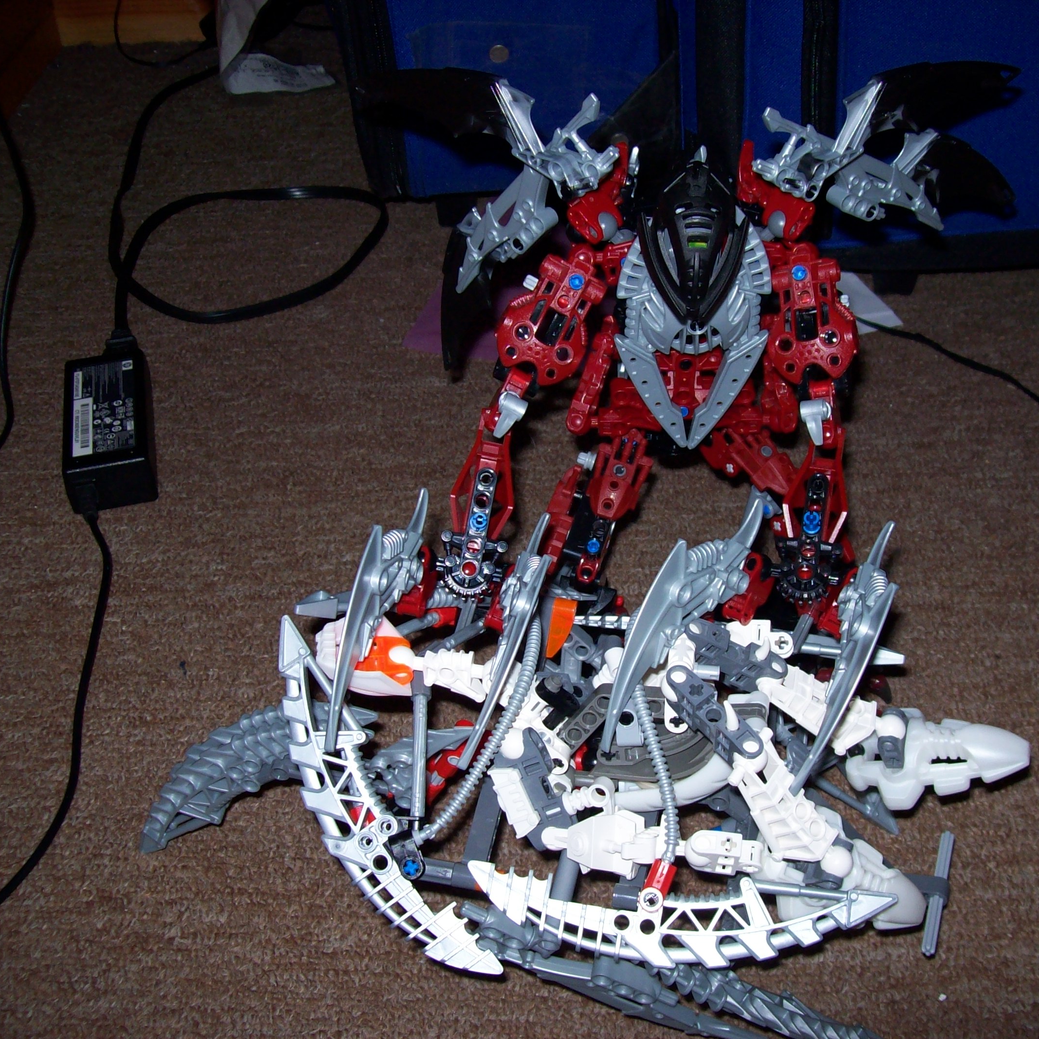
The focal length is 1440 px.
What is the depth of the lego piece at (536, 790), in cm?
46.8
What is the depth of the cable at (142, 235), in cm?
97.0
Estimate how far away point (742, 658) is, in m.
0.518
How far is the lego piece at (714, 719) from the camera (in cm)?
47.3
